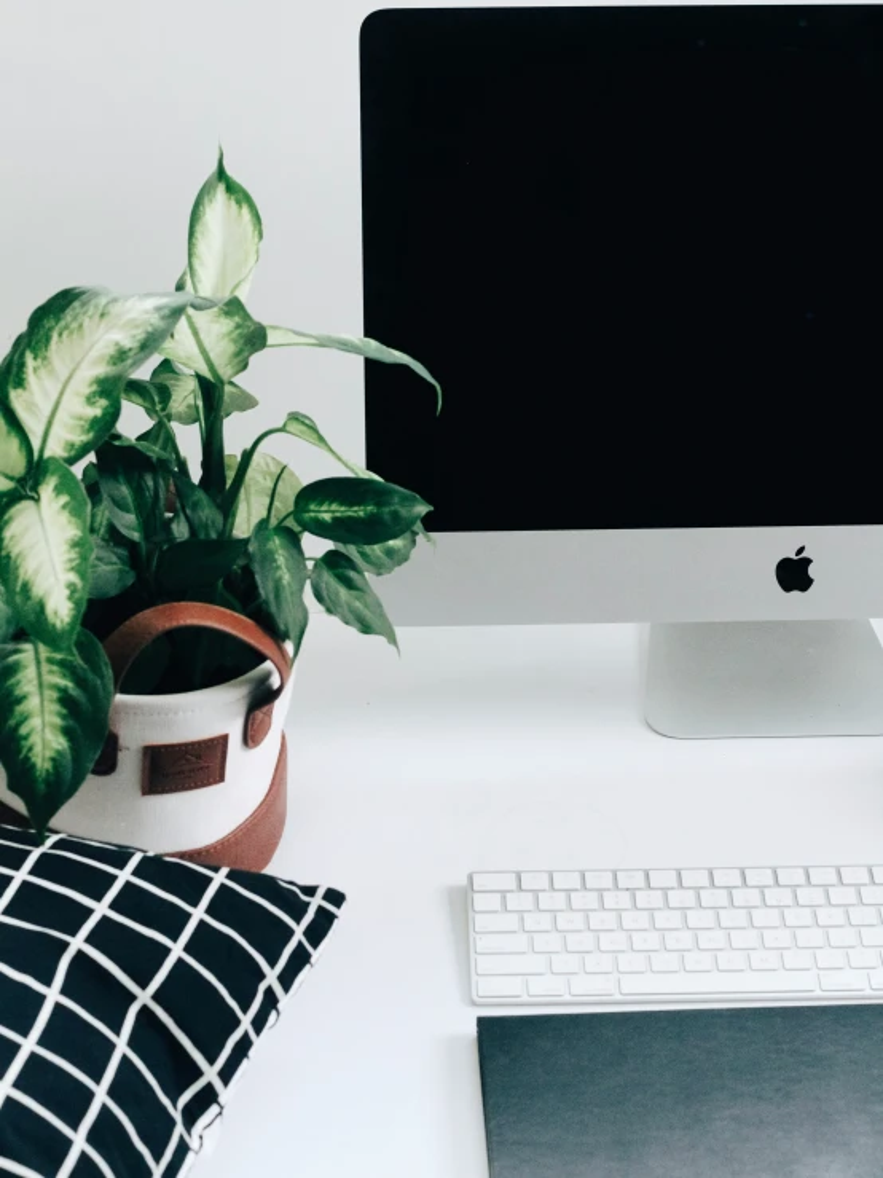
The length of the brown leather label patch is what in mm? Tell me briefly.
I'd say 51 millimeters.
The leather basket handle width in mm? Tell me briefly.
113 millimeters wide.
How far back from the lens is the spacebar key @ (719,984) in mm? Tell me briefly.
Roughly 1140 millimeters.
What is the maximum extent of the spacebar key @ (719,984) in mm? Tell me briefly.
My estimate is 119 millimeters.
